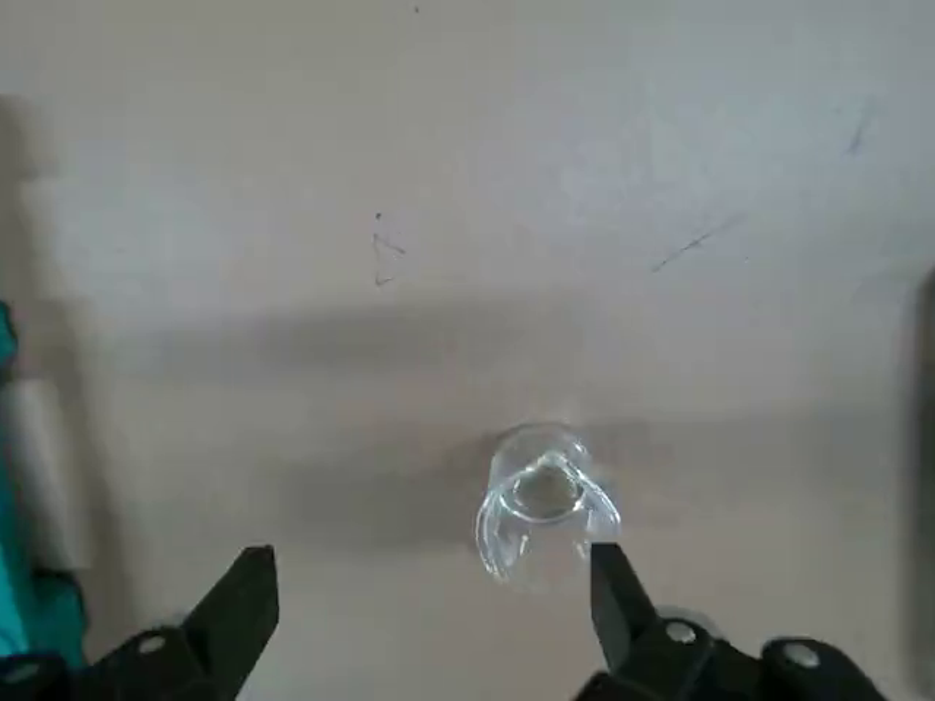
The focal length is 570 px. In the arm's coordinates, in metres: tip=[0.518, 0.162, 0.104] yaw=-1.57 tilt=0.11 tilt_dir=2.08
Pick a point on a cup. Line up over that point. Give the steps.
Cup: at (545, 504)
Where the gripper would land: (472, 436)
Offset right in the image ≈ 0.033 m
Offset up in the image ≈ -0.031 m
Image right, in the arm's axes = (cos(yaw), sin(yaw)) = (cos(-1.57), sin(-1.57)) = (0.001, -1.000)
Image up, in the arm's axes = (-sin(yaw), cos(yaw)) = (1.000, 0.001)
Move = offset right * image right + offset up * image up = 0.033 * (0.001, -1.000) + (-0.031) * (1.000, 0.001) = (-0.031, -0.033) m
Target = tip + move = (0.518, 0.162) + (-0.031, -0.033) = (0.487, 0.129) m
Distance to move = sqrt((-0.031)^2 + (-0.033)^2) = 0.045 m
Already lined up (within 0.02 m)? 0.045 >= 0.02, so no
